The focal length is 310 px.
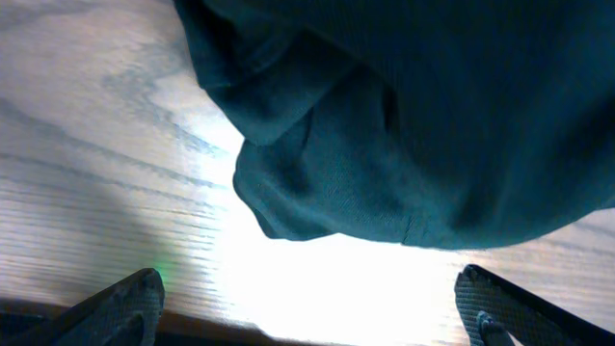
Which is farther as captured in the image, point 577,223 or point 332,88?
point 577,223

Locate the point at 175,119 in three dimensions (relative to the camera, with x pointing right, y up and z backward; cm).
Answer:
(-6.1, 2.5, -14.4)

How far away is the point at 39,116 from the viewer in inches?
5.82

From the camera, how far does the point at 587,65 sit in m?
0.121

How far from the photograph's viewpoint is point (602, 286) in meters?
0.174

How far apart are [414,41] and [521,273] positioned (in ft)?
0.469

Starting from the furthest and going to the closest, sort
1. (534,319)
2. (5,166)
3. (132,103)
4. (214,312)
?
1. (214,312)
2. (5,166)
3. (132,103)
4. (534,319)

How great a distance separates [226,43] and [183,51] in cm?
1.8

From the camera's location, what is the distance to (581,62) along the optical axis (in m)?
0.121

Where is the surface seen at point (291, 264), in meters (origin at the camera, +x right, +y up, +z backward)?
(-0.009, -0.053, -0.181)

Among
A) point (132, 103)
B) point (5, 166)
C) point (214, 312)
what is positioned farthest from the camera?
point (214, 312)

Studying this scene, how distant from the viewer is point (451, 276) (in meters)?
0.178

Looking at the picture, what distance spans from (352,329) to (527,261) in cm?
11.2

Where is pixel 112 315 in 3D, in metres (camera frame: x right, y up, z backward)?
(-0.046, -0.033, -0.073)

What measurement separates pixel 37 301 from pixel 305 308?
7.17 inches

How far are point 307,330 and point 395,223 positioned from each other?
0.106 m

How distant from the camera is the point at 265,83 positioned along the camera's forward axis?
0.431 ft

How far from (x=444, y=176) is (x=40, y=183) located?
206mm

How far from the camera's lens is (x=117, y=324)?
0.074 meters

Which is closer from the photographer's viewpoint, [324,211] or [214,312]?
[324,211]

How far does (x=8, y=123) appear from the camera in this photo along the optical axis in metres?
0.151

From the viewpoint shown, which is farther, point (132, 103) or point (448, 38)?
point (132, 103)

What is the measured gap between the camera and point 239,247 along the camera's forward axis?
17.8cm
